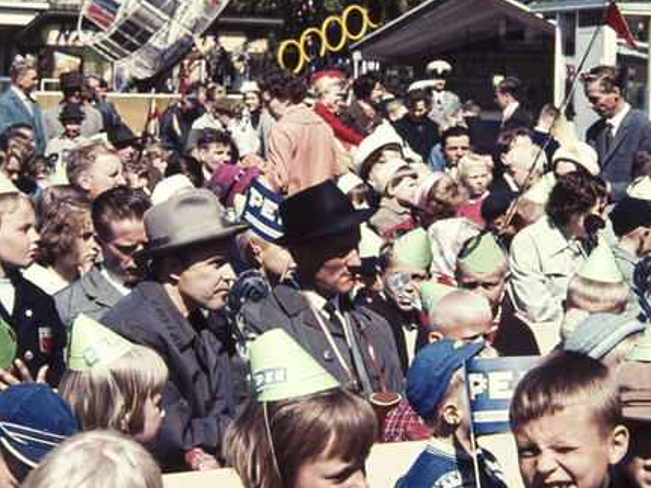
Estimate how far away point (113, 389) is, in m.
4.00
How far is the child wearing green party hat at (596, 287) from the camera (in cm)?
564.1
